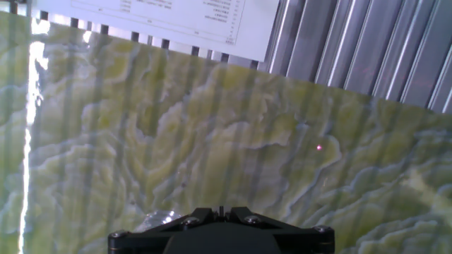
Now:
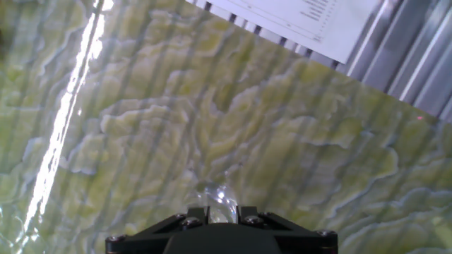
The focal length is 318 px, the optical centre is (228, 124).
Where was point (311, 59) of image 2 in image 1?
[229, 63]
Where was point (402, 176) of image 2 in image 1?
[346, 160]
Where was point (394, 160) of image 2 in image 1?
[335, 146]
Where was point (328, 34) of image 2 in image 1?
[239, 34]
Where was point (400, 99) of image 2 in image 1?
[328, 84]
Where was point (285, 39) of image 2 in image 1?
[197, 48]
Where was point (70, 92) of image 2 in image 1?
out of view
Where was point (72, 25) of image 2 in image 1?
out of view
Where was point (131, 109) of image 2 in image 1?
[50, 155]
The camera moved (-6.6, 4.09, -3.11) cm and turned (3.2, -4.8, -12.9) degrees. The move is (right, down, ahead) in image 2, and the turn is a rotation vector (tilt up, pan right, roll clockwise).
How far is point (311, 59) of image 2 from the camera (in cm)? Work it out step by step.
In image 1: (229, 63)
Lens distortion: small
With the camera's turn undone = (229, 63) rotated by (-3.2, 4.8, 12.9) degrees = (267, 86)
Disparity in x = 267 − 311 = -44 px
Pixels from centre = 267 − 228 = 39 px
Depth = (focal length × move right − pixels from centre × move ahead) / disparity = (318 × (-6.6) − 39 × (-3.11)) / (-44) = (-2098.8 − (-121.29)) / (-44) = -1977.51 / (-44) = 44.9 cm
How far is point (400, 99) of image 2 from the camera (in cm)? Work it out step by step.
In image 1: (328, 84)
Lens distortion: small
With the camera's turn undone = (328, 84) rotated by (-3.2, 4.8, 12.9) degrees = (362, 128)
Disparity in x = 362 − 400 = -38 px
Pixels from centre = 362 − 228 = 134 px
Depth = (focal length × move right − pixels from centre × move ahead) / disparity = (318 × (-6.6) − 134 × (-3.11)) / (-38) = (-2098.8 − (-416.74)) / (-38) = -1682.06 / (-38) = 44.3 cm
